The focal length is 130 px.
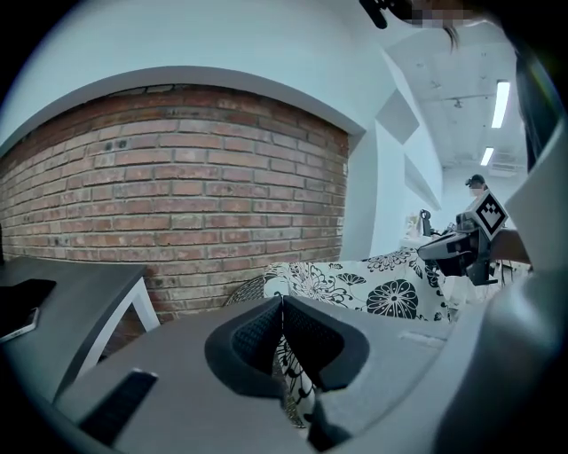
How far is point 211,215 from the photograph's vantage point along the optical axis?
18.03 inches

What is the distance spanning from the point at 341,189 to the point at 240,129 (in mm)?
593

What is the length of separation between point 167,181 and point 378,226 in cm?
95.2

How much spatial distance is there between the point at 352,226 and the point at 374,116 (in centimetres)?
63.7

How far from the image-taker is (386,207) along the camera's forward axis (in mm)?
632

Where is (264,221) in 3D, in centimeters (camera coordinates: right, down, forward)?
(-8.5, -2.4, 55.1)

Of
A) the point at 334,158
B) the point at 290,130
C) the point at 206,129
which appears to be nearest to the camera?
the point at 206,129

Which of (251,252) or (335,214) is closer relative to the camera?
(251,252)

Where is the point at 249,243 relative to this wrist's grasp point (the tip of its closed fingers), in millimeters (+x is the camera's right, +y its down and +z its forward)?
(-150, 15, 429)

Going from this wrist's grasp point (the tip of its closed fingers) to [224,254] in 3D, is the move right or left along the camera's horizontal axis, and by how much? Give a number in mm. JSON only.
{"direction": "left", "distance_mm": 244}

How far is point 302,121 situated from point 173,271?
871mm

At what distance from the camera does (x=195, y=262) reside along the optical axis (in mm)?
453

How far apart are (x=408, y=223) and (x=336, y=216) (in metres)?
1.295

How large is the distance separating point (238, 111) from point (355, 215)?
765mm

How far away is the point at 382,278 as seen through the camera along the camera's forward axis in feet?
0.666

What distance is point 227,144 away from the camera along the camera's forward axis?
437 mm

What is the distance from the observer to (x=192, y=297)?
0.459m

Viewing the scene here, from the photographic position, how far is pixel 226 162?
1.474ft

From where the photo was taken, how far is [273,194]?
1.807ft

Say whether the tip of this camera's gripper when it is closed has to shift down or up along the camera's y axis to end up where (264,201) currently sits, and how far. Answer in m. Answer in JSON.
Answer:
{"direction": "up", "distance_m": 0.157}

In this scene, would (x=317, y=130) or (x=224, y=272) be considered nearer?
(x=224, y=272)

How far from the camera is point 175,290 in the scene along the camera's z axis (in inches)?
16.70

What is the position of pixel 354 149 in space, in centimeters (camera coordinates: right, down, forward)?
(41.0, -45.6, 66.8)

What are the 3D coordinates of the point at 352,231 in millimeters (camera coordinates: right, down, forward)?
(393, 28, 722)

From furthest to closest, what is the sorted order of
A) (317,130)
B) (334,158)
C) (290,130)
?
(334,158)
(317,130)
(290,130)

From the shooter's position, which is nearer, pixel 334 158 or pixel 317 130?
pixel 317 130

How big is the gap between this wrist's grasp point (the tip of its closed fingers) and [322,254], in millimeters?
663
